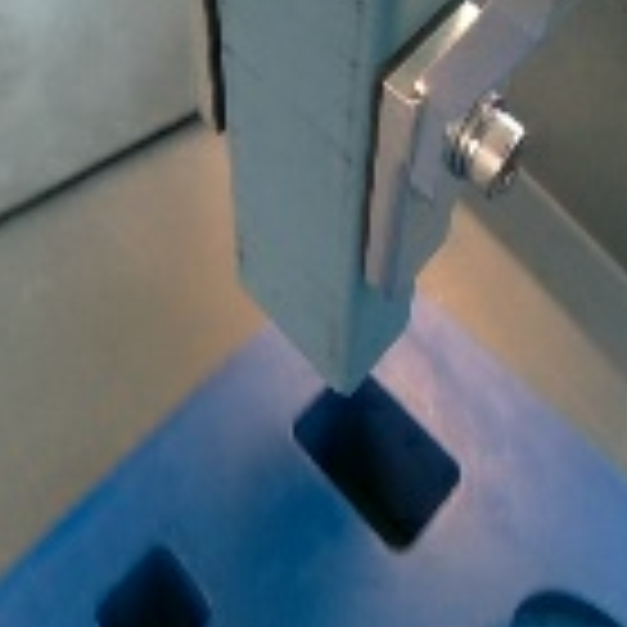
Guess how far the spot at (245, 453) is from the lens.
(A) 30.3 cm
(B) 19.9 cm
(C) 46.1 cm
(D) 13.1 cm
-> B
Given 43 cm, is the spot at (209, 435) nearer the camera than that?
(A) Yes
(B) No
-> A
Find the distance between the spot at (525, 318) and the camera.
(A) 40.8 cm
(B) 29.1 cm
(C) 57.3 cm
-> B
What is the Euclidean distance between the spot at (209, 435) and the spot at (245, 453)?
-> 1.2 cm.
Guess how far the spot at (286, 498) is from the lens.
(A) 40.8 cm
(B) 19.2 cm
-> B
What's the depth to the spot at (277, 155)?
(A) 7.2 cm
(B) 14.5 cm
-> B
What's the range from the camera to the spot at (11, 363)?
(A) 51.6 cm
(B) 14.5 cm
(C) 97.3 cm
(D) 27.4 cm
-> D
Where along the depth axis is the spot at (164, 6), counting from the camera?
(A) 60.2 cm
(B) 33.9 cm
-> B
